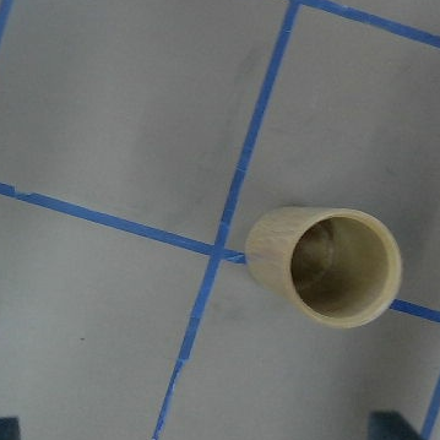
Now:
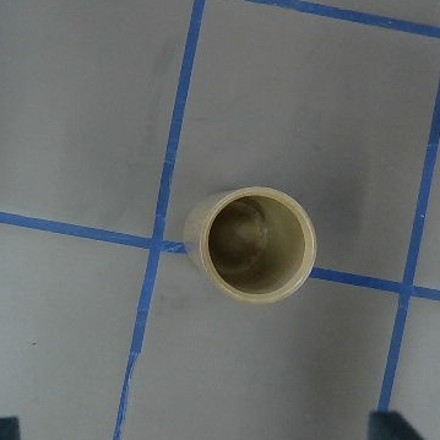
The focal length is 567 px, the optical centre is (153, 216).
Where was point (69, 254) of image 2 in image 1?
[128, 252]
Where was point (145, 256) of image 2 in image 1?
[204, 263]
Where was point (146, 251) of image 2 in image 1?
[206, 258]
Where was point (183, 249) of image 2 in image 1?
[243, 260]
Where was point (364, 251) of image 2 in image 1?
[425, 282]
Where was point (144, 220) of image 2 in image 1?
[207, 225]
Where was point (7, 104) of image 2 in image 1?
[84, 93]
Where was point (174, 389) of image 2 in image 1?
[219, 400]
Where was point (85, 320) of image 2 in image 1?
[137, 321]
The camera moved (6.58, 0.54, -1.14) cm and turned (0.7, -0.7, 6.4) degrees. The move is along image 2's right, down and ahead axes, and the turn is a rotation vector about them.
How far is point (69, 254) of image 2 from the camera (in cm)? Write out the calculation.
Same point in image 1: (128, 252)
Lens distortion: small
Without the rotation = (128, 252) rotated by (-0.7, 0.7, -6.4) degrees = (139, 261)
Parallax in x = 139 - 69 = 70 px
Pixels from centre = 139 - 153 = -14 px
Depth = (focal length * move right - pixels from centre * move ahead) / parallax = (567 * 6.58 - (-14) * (-1.14)) / 70 = (3730.86 - 15.96) / 70 = 3714.9 / 70 = 53.1 cm
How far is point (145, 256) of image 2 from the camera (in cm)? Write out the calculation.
Same point in image 1: (204, 263)
Lens distortion: small
Without the rotation = (204, 263) rotated by (-0.7, 0.7, -6.4) degrees = (216, 264)
Parallax in x = 216 - 145 = 71 px
Pixels from centre = 216 - 153 = 63 px
Depth = (focal length * move right - pixels from centre * move ahead) / parallax = (567 * 6.58 - 63 * (-1.14)) / 71 = (3730.86 - (-71.82)) / 71 = 3802.68 / 71 = 53.6 cm
